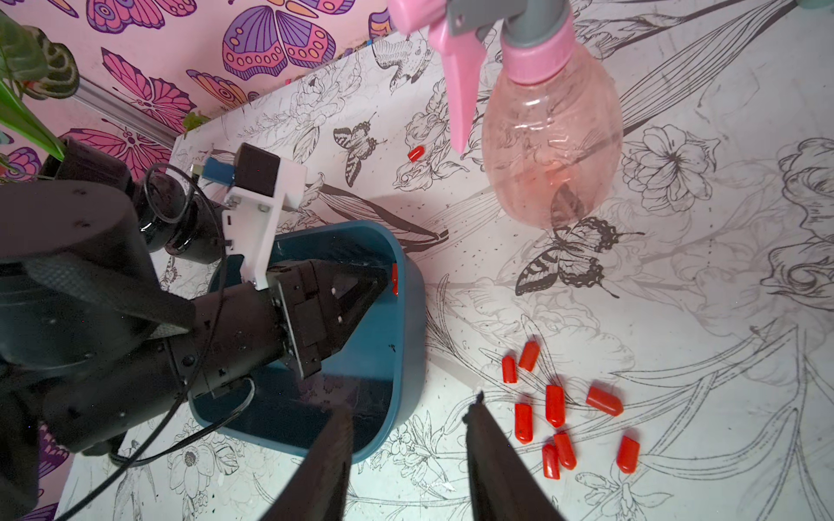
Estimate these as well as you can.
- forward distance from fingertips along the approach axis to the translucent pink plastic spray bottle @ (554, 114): 10.0cm
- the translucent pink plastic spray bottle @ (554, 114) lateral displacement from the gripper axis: right by 7.2cm
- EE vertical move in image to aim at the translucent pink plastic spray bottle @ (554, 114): up
